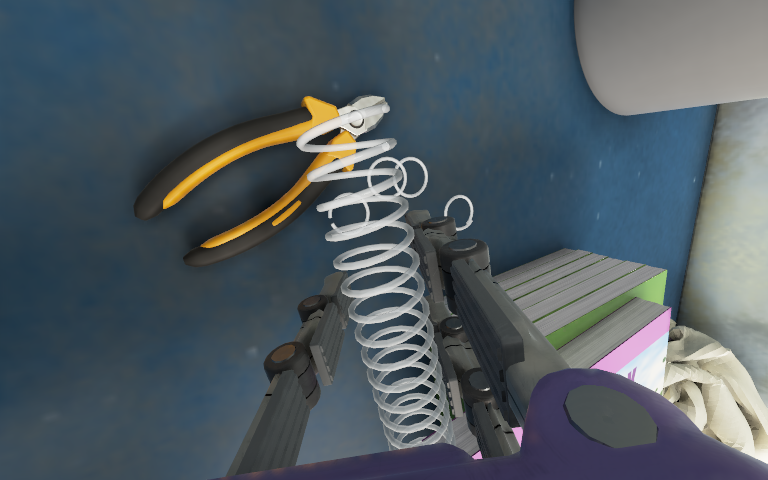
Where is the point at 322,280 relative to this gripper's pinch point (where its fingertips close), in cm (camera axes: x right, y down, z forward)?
(-4.3, -0.1, 4.7)

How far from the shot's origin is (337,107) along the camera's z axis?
173 mm

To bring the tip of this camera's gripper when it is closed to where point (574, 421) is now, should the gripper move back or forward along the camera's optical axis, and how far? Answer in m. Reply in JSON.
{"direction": "back", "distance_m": 0.115}

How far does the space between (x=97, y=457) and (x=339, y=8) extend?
300 mm

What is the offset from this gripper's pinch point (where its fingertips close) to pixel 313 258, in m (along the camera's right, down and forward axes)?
(-0.048, -0.017, 0.041)

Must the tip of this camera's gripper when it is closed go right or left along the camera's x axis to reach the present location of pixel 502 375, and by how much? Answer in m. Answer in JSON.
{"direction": "right", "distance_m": 0.021}

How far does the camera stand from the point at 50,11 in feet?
0.387

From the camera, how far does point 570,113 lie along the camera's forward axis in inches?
10.25

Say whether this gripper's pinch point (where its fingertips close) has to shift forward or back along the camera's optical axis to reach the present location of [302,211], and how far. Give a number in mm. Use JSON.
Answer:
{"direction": "forward", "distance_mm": 20}

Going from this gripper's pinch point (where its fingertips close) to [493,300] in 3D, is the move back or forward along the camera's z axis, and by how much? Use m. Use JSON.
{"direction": "back", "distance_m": 0.089}

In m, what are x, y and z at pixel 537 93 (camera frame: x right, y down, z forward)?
(0.136, -0.130, 0.239)

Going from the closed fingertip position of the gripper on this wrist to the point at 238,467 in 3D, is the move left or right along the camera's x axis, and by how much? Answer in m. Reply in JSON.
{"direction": "left", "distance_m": 0.033}

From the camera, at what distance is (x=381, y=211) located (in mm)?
199

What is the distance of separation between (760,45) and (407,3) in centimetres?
22.6

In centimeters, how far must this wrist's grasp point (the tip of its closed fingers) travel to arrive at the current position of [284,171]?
9.8

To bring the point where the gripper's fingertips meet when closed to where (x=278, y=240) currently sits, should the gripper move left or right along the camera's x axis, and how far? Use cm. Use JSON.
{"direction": "left", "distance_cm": 6.8}

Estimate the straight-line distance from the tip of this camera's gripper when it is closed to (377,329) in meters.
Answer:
0.084

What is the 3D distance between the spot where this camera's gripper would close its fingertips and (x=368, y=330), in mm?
82

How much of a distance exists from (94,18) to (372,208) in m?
0.164

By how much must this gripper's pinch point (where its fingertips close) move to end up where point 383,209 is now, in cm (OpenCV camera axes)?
(0.0, -5.2, 5.6)
